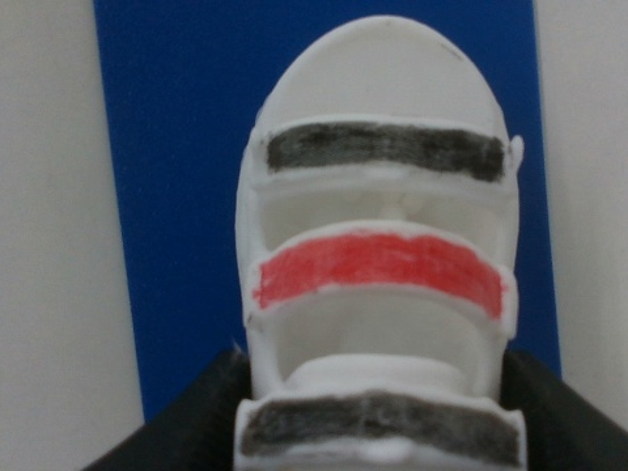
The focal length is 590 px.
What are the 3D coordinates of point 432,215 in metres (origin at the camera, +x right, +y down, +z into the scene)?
(0.021, -0.004, 0.103)

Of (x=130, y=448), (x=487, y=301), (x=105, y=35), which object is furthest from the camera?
(x=105, y=35)

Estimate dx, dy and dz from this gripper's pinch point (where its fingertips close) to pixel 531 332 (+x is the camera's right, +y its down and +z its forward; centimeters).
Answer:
(4.6, -0.5, 3.7)

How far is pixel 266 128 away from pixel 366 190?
0.022m

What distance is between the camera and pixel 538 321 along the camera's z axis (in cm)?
15.5

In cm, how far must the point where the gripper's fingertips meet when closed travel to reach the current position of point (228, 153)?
6.4

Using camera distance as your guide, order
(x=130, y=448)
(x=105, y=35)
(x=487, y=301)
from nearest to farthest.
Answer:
(x=130, y=448)
(x=487, y=301)
(x=105, y=35)

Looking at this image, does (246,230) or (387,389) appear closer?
(387,389)

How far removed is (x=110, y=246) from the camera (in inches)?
5.76

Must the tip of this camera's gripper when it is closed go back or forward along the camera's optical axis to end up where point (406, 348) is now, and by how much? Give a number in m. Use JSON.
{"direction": "back", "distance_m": 0.024}

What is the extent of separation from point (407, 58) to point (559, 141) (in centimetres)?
6.4

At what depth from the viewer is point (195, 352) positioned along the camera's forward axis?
14.7cm

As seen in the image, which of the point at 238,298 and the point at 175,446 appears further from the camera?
the point at 238,298

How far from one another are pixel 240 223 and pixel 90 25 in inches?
2.42

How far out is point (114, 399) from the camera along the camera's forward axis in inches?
5.88

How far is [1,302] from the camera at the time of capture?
0.481 ft

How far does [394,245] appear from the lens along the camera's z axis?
95mm

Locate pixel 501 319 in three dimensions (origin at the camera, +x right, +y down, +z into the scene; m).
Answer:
(0.034, 0.015, 0.106)

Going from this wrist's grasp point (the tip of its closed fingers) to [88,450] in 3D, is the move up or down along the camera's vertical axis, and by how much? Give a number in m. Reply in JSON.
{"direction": "down", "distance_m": 0.022}

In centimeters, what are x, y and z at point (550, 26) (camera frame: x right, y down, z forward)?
(5.8, -5.2, 14.5)

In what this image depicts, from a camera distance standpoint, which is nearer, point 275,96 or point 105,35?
point 275,96

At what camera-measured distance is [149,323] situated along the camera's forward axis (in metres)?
0.147

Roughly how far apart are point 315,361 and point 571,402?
0.135 ft

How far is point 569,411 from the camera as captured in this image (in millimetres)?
90

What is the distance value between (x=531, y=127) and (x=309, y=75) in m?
0.069

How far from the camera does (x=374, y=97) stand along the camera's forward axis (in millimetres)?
103
